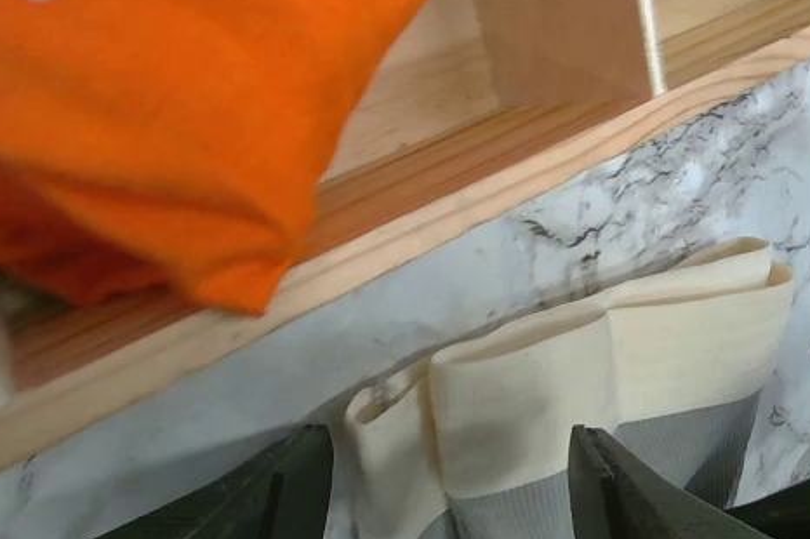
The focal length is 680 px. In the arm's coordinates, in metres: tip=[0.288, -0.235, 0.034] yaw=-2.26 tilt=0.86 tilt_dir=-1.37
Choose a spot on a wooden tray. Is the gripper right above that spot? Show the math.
Wooden tray: pixel (555, 49)
Going straight down, the gripper lands at: (418, 428)
Gap right in the picture ≈ 0.021 m
Gap up in the picture ≈ 0.080 m
Picture right, in the arm's axes = (cos(yaw), sin(yaw)) = (cos(-2.26), sin(-2.26)) = (-0.636, -0.772)
Picture up, in the arm's axes = (-sin(yaw), cos(yaw)) = (0.772, -0.636)
Move = gap right × picture right + gap up × picture up = 0.021 × (-0.636, -0.772) + 0.080 × (0.772, -0.636) = (0.048, -0.067) m
Target = tip + move = (0.288, -0.235) + (0.048, -0.067) = (0.336, -0.302) m
Distance to move = √(0.048² + (-0.067)²) = 0.082 m
Lined up (within 0.02 m)? 0.082 ≥ 0.02, so no
